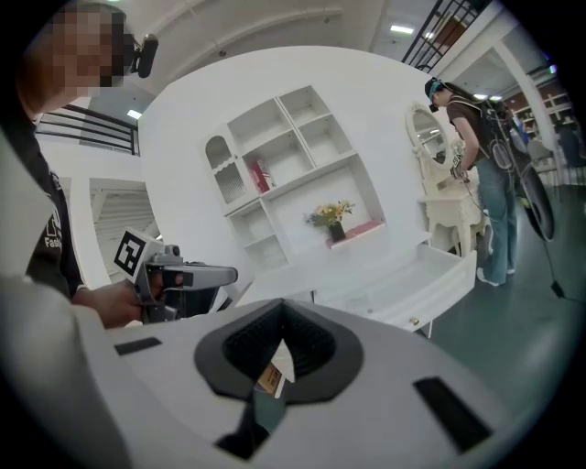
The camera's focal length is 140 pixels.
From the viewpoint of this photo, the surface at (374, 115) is 87 centimeters away.
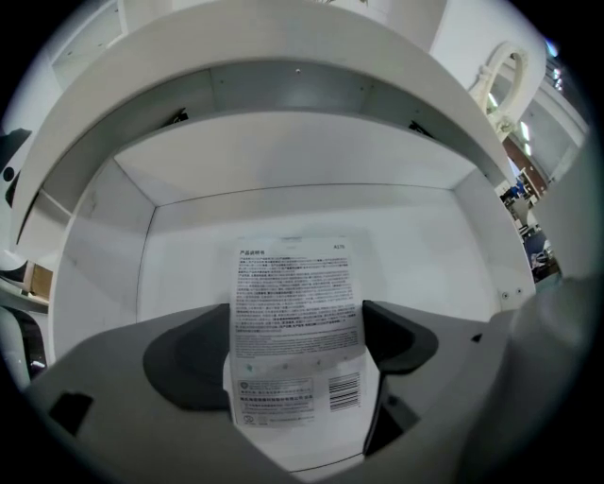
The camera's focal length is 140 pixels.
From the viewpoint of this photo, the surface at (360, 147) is 11 centimeters away.
